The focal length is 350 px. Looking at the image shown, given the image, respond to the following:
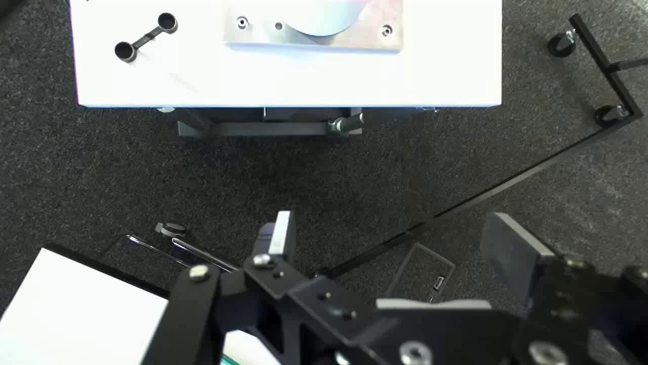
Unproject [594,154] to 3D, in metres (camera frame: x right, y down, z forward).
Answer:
(1.217, -0.120, 1.532)

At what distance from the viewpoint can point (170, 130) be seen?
3.784ft

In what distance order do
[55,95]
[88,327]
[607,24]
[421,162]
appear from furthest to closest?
[607,24] → [421,162] → [55,95] → [88,327]

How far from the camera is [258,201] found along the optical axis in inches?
48.38

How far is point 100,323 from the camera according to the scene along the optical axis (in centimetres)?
45.8

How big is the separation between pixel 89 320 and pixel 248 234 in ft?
2.545

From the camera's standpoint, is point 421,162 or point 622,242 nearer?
point 421,162

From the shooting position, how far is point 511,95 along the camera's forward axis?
4.674 feet

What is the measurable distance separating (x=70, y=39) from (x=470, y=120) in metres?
1.430

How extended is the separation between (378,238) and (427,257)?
225mm

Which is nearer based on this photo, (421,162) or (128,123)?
(128,123)

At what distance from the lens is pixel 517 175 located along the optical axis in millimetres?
1299

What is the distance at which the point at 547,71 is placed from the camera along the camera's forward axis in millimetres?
1456

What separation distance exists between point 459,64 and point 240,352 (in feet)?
1.771

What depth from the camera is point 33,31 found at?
3.466 ft

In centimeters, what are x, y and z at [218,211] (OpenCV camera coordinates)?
(-34.8, 10.1, 120.2)

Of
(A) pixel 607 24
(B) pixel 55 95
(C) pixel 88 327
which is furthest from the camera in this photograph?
(A) pixel 607 24

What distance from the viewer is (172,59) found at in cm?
45.2

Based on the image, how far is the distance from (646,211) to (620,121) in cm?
53.9

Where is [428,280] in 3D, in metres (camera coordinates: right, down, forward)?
(0.439, 0.396, 1.392)

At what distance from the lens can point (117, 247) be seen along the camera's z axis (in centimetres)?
114.1

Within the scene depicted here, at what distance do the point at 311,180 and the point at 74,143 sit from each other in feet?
2.532

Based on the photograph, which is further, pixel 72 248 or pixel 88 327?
pixel 72 248
